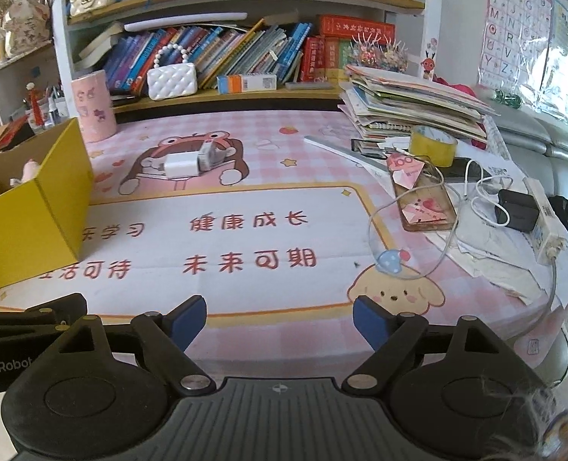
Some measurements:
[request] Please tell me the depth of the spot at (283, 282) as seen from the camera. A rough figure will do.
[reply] 27 cm.
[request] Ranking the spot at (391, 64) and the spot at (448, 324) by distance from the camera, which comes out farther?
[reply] The spot at (391, 64).
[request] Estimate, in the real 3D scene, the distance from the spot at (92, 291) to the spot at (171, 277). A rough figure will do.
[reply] 9 cm.
